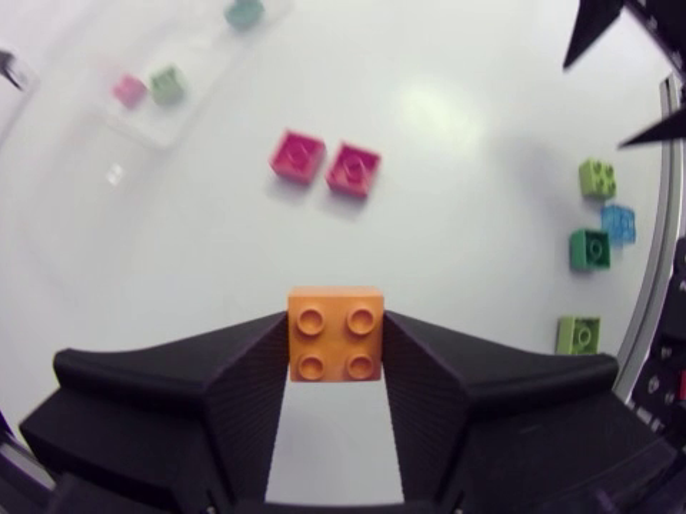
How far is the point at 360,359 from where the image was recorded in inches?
4.00

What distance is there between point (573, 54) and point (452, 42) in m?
0.135

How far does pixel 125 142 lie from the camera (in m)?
0.266

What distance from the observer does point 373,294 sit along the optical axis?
0.336 feet

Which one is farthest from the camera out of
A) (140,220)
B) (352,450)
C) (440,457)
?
(140,220)

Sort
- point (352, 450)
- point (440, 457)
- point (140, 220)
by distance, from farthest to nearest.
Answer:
point (140, 220), point (352, 450), point (440, 457)

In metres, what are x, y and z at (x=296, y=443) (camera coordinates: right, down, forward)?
(-0.034, 0.142, 0.215)

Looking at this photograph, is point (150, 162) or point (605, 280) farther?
point (150, 162)

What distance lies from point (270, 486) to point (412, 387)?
222 mm

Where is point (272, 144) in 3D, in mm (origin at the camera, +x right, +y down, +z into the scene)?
(-59, -92, 252)

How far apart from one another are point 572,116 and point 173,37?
0.457 m

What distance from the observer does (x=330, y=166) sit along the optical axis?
0.222 m

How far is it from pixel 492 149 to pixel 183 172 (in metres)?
0.267

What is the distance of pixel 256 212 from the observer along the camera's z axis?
0.799ft

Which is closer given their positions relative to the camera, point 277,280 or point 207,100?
point 277,280

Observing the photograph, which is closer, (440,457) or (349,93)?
(440,457)

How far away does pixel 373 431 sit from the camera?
0.701ft

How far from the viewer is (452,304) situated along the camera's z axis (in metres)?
0.224

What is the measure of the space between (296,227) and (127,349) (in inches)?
7.37

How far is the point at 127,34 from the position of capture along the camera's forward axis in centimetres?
29.8

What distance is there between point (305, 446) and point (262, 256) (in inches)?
5.89

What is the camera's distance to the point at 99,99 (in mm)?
281

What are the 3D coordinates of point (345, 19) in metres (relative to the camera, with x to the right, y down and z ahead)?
(0.004, -0.247, 0.272)
